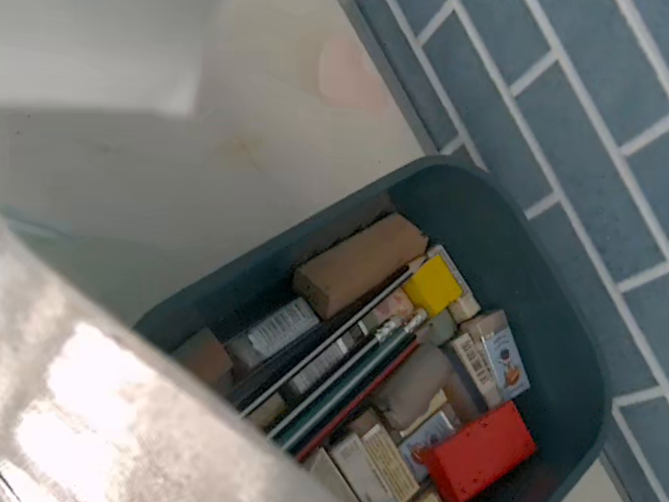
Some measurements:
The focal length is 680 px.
Q1. Need to know the nearer one: the point at (253, 375) or the point at (395, 246). Reply in plain English.
A1. Going with the point at (253, 375).

Q2. What is the true 3D distance from the point at (635, 168) to the point at (395, 246) in inches? Reply in plain English.
A2. The distance is about 5.5 inches.

Q3. How far are the point at (512, 238) and the point at (595, 114) from each other in inches? Reply in plain English.
A3. Somewhere around 3.2 inches.

Q4. distance from camera to the point at (512, 238) in inches? Reply in plain English.
A4. About 15.2 inches from the camera.

Q5. Say how far the point at (253, 375) is from the point at (601, 197). Answer in inches. Reply in plain English.
A5. Straight line: 9.2 inches.

Q6. Estimate depth: the point at (257, 178). Answer in inches. Reply in plain English.
A6. 15.4 inches or so.

